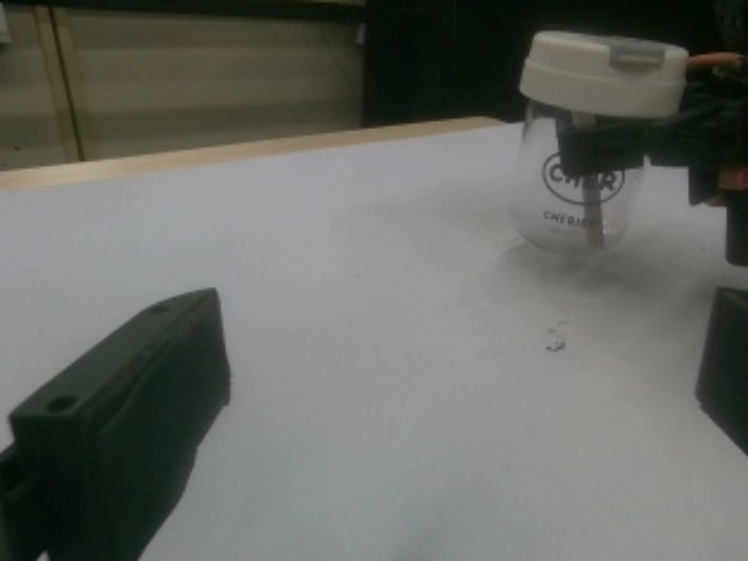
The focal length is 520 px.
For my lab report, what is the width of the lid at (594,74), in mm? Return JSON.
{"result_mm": 35}
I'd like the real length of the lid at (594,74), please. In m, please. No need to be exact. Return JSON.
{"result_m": 0.08}
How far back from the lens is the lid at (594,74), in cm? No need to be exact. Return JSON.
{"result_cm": 25}
